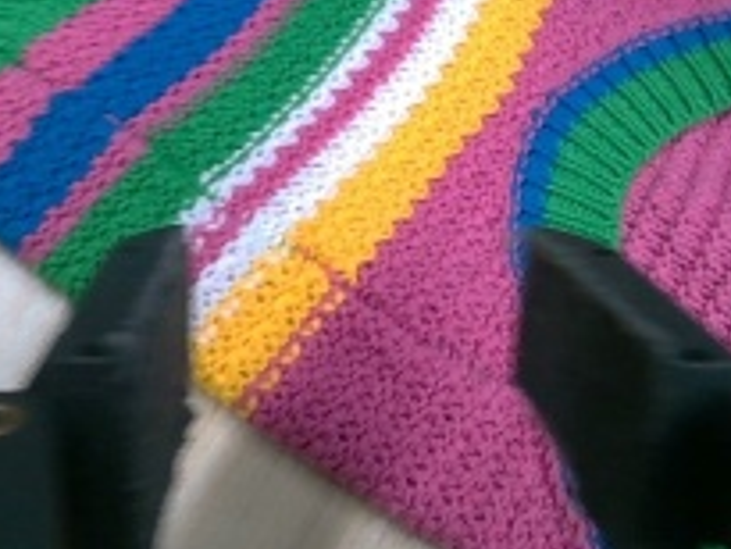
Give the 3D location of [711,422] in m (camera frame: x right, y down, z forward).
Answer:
(0.032, 0.014, 0.075)

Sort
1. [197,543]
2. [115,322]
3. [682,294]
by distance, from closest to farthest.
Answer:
[115,322]
[197,543]
[682,294]

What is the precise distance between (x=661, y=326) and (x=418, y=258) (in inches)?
2.79

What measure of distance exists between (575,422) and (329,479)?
59 millimetres

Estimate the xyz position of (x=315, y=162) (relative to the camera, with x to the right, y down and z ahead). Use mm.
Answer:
(-10, -22, 151)

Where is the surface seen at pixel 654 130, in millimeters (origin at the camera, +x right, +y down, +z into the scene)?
(61, -31, 169)

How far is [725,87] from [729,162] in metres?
0.017

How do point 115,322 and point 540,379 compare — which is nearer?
point 115,322

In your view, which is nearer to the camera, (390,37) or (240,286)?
(240,286)

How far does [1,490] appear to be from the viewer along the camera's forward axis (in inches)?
2.25

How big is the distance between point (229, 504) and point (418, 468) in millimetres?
33

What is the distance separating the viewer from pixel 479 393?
0.455 ft

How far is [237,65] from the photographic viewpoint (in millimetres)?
157

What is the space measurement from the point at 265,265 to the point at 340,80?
0.151 feet

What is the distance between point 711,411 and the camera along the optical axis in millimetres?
75

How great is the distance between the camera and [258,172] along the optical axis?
0.486 ft

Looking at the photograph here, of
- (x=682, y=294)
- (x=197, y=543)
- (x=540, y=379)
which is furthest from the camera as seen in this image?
(x=682, y=294)

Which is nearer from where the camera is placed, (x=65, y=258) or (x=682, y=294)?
(x=65, y=258)

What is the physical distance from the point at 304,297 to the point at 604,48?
0.292ft

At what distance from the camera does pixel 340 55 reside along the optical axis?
0.163 m

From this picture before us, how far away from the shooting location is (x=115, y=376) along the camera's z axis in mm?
70

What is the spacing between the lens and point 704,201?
0.163 m

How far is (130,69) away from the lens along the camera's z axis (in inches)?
5.95
